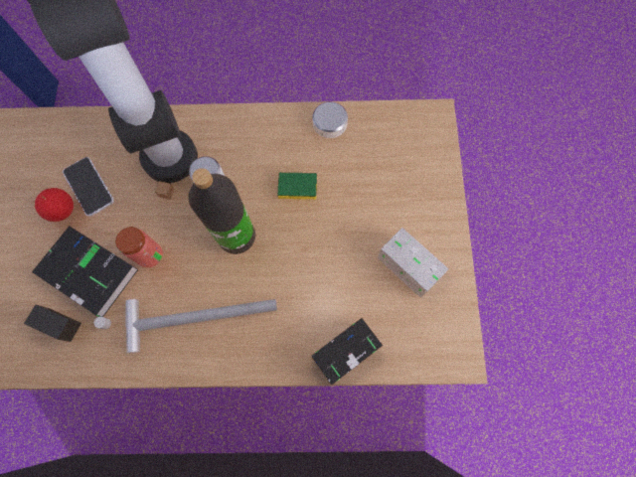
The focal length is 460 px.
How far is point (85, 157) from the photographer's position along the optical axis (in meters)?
1.116

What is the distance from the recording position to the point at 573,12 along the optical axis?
2206 mm

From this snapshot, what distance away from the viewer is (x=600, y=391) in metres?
1.679

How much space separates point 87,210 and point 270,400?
0.973 metres

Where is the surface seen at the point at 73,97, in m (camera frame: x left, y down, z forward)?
(1.119, -0.642, 2.110)

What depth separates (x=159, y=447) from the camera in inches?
64.90

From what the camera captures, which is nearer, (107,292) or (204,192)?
(204,192)

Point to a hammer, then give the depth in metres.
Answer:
(184, 318), 0.975 metres

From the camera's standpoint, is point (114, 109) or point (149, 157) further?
point (149, 157)

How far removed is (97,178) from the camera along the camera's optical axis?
43.25 inches

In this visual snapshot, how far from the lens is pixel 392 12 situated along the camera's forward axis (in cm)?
222.6

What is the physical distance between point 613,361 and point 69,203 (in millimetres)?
1864

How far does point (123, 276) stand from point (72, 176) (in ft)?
0.990

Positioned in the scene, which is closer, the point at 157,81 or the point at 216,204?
the point at 216,204

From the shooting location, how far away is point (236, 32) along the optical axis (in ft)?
7.240

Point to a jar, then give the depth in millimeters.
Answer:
(138, 246), 929 millimeters

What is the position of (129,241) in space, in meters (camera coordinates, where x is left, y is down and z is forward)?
(0.380, 0.007, 0.932)

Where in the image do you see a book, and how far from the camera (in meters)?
[84,271], 1.005 meters

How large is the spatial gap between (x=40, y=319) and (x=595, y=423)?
70.04 inches

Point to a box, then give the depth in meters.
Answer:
(411, 262), 0.953 meters

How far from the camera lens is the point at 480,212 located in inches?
74.86
